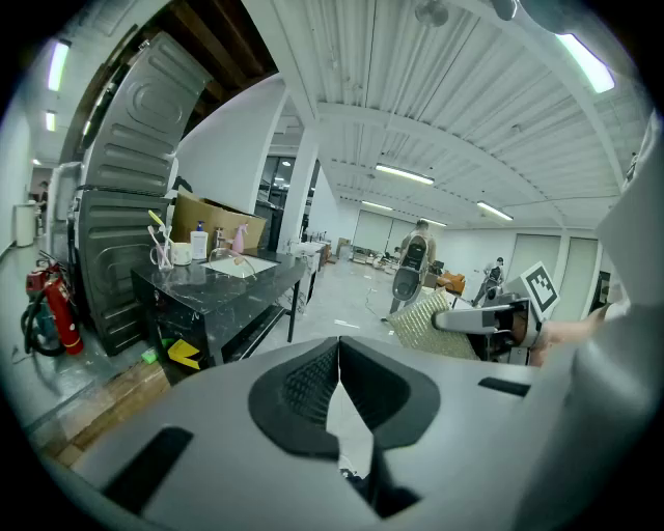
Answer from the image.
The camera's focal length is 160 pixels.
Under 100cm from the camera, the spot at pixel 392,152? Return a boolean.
false

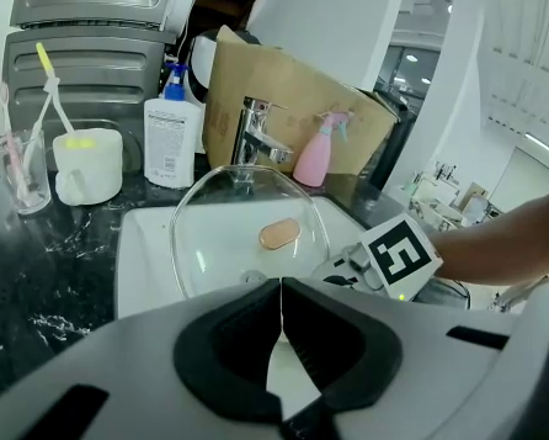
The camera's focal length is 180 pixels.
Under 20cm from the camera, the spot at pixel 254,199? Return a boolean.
false

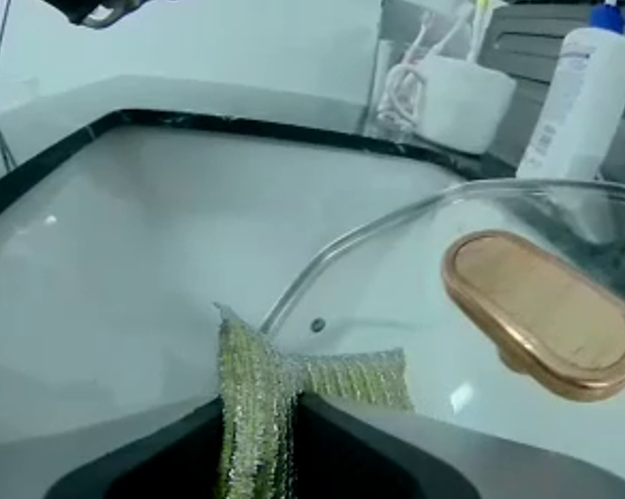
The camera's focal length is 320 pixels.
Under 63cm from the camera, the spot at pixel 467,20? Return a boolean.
true

